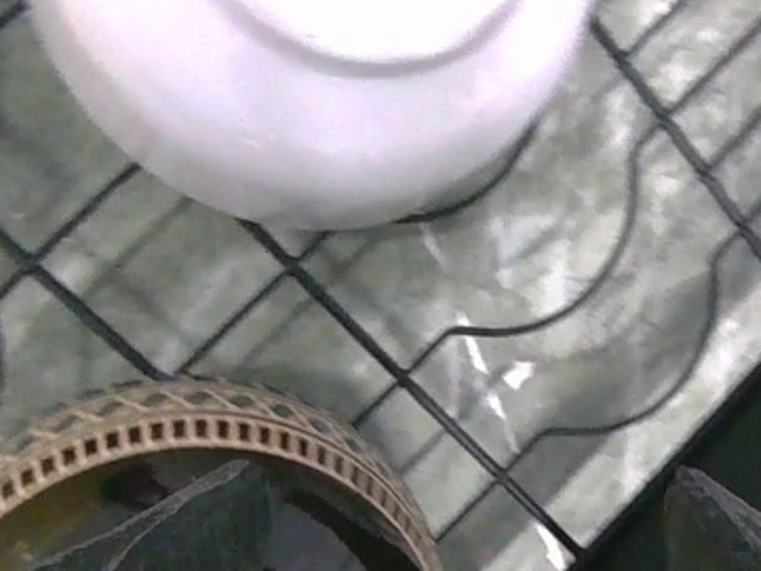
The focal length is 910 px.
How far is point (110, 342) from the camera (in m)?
0.197
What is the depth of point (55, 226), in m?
0.201
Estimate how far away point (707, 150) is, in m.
0.255
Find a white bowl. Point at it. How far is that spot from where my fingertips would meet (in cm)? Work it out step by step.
Where the fingertips would meet: at (464, 481), depth ~ 14.9 cm
White bowl: at (308, 20), depth ~ 13.8 cm
Forward = object depth - fingertip depth = 13.8 - 14.9 = -1.1 cm
Right of the fingertips ~ -2.3 cm
Down from the fingertips ~ -7.2 cm
Total distance = sqrt(forward**2 + right**2 + down**2) = sqrt((-1.1)**2 + (-2.3)**2 + (-7.2)**2) = 7.6 cm
